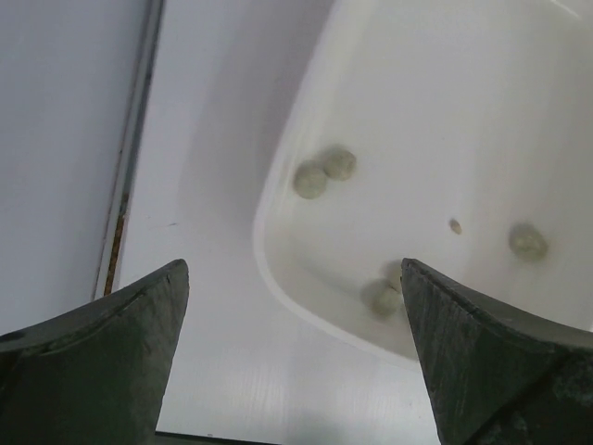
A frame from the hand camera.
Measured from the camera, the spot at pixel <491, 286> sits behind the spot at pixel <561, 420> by 34.3cm.
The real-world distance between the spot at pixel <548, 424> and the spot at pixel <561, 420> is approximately 0.4cm.
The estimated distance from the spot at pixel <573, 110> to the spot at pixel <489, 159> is 12.0cm.
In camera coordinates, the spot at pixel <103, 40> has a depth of 38.7cm.
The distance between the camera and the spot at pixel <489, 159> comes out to 41.4cm.
